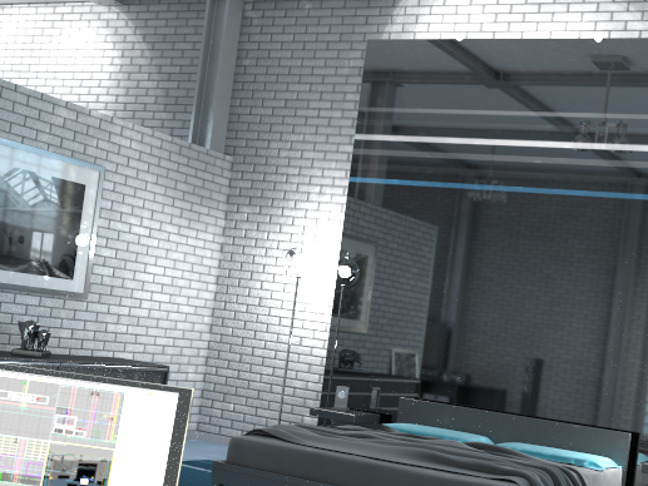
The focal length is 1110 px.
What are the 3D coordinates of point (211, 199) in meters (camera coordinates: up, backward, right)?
(0.37, -9.75, -0.96)

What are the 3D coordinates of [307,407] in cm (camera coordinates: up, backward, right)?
(-137, -924, -14)

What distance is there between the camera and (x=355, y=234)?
9043 millimetres

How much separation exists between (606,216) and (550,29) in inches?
62.4

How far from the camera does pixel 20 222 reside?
796cm

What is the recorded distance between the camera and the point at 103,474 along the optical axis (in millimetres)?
1971

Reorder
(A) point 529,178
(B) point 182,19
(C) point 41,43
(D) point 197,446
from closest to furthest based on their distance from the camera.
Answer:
1. (A) point 529,178
2. (D) point 197,446
3. (B) point 182,19
4. (C) point 41,43

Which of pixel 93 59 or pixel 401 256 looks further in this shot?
pixel 93 59

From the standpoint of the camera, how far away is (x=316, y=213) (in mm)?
9442

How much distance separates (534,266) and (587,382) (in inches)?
37.8

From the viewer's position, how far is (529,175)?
8.32 m

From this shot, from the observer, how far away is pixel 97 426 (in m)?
2.00

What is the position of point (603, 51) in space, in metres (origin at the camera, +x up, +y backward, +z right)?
(1.41, -8.14, 2.06)

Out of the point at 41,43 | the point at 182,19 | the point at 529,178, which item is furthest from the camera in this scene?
the point at 41,43

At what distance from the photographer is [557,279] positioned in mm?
8096

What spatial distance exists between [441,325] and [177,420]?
6667 mm

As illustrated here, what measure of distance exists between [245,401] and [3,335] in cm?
238

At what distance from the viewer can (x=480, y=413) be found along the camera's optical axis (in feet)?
26.6

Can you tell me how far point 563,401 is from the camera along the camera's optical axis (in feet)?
26.1

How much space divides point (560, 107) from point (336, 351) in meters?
2.63

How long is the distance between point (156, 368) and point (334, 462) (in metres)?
2.56

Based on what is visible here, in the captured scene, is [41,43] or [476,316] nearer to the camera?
[476,316]

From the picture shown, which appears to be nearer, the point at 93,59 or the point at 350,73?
the point at 350,73
